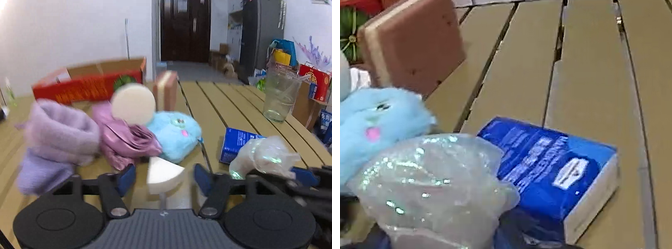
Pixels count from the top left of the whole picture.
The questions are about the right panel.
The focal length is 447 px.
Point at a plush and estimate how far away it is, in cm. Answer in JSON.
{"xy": [372, 131], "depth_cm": 25.3}
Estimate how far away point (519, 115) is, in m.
0.301
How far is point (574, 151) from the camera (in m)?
0.208
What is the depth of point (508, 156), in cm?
21.5
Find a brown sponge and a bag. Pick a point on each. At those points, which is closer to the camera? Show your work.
Brown sponge: at (414, 41), depth: about 33.9 cm
Bag: at (438, 209), depth: about 12.2 cm
Comparison: 12.2 < 33.9
Answer: bag
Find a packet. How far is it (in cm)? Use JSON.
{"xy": [552, 167], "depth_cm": 20.2}
